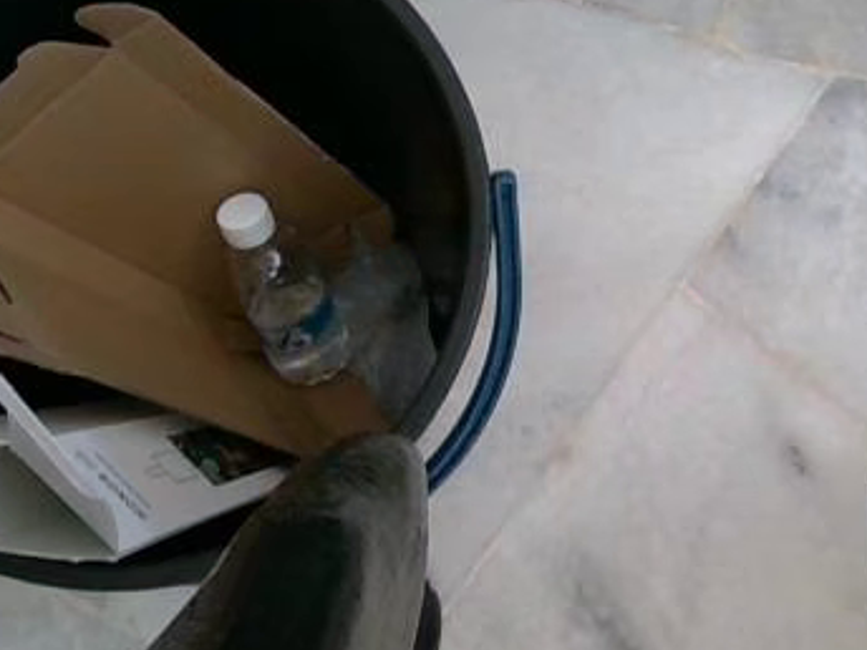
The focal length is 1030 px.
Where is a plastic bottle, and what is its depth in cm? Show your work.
Position in the image: (281, 285)
Edge pixels: (235, 195), (327, 380)
Size in the image = √((327 − 235)² + (380 − 195)²) = 207 px
Real size ≈ 12.0 cm
Distance = focal length × real size / size in the image = 1030 × 12.0 / 207 = 59.7 cm
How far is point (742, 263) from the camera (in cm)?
73.0
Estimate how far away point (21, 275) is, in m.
0.48
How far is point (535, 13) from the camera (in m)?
0.74
